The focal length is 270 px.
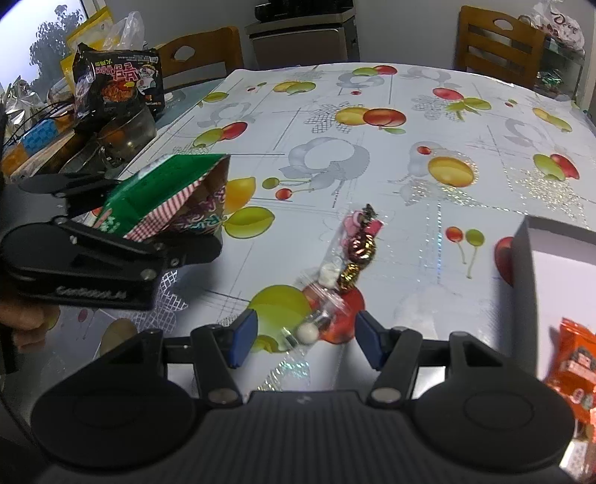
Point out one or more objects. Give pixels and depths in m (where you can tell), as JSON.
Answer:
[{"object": "bag", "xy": [163, 185], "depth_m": 0.135}, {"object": "grey box", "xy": [525, 268], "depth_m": 0.155}, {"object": "black noodle packet", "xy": [119, 82], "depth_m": 0.386}, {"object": "glass pot", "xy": [126, 137]}, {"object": "orange packet", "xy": [574, 368]}]

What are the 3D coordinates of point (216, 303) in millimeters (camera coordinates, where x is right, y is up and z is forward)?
(-74, -47, 224)

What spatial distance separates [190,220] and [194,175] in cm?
2.7

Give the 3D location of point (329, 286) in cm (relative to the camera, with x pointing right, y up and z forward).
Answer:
(1.9, -2.9, 20.6)

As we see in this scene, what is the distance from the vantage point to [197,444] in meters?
0.037

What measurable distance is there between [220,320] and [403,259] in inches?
6.19

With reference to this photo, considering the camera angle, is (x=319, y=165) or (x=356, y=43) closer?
(x=319, y=165)

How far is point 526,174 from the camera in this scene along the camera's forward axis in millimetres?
245

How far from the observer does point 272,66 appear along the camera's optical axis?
1.014 meters

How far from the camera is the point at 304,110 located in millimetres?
400

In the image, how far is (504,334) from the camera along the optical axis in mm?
159

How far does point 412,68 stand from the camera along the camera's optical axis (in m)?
0.468

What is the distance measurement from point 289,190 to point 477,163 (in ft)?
0.734

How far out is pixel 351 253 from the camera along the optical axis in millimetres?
208

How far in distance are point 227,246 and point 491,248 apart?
9.64 inches

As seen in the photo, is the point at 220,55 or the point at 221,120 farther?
the point at 220,55

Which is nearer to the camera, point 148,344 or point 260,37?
point 148,344

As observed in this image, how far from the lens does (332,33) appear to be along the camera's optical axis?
832 mm
